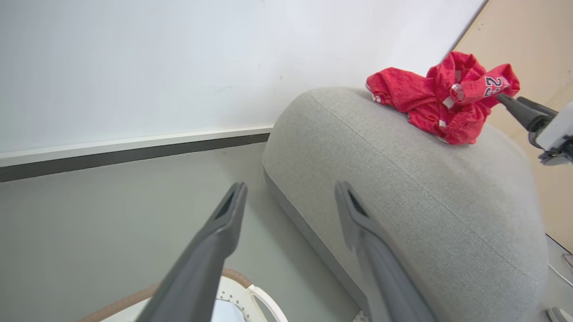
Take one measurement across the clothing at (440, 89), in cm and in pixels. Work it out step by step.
Real size ≈ 16.1 cm
Edge pixels: (420, 129), (459, 52)
Size in the image = √((459 - 420)² + (129 - 52)²) = 86 px
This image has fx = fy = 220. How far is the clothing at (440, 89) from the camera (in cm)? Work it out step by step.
Distance from the camera = focal length × real size / size in the image = 220 × 16.1 / 86 = 41.2 cm
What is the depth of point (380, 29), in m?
0.804
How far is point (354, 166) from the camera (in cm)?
38.6
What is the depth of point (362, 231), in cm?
7.6
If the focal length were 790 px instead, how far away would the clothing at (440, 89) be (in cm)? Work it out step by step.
Distance from the camera = focal length × real size / size in the image = 790 × 16.1 / 86 = 147.9 cm
